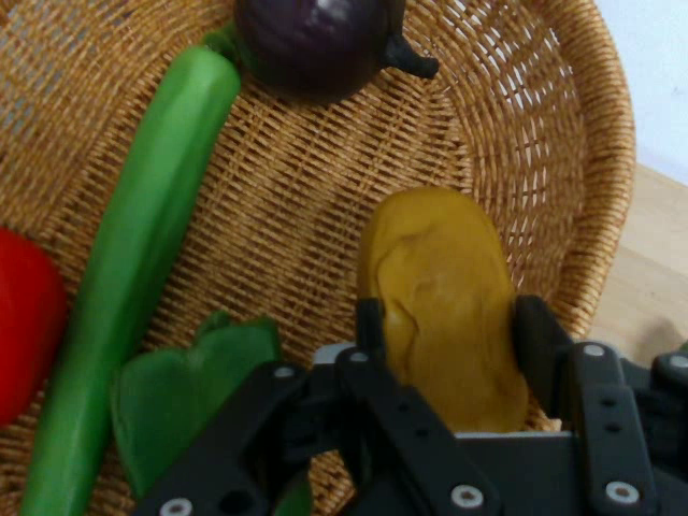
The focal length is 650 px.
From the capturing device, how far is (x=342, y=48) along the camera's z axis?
263mm

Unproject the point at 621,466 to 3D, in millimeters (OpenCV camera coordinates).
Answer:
(42, 32, 100)

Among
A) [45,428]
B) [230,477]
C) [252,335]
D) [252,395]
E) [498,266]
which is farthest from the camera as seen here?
[45,428]

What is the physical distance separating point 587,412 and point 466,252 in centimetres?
9.0

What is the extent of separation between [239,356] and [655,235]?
0.693 ft

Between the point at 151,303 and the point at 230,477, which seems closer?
the point at 230,477

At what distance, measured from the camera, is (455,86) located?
0.320m

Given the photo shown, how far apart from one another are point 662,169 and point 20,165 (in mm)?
305

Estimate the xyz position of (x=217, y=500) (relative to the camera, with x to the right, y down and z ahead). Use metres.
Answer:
(-0.019, 0.037, 0.100)

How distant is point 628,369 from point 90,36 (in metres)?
0.272

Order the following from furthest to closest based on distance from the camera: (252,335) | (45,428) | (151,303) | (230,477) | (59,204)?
1. (59,204)
2. (151,303)
3. (45,428)
4. (252,335)
5. (230,477)

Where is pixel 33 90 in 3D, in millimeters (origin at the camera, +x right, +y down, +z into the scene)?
(-138, -74, 292)

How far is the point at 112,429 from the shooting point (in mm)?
260

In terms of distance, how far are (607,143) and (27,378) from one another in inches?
9.18

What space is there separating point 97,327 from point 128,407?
0.052 metres

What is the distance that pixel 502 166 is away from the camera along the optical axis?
0.307m

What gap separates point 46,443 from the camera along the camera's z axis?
25.0 centimetres

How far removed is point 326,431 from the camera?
145 mm

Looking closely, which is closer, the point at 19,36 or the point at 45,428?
the point at 45,428

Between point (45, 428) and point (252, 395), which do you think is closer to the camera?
point (252, 395)

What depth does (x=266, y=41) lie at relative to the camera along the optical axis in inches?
10.37

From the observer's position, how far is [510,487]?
0.105 meters

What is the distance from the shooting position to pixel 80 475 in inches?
9.81
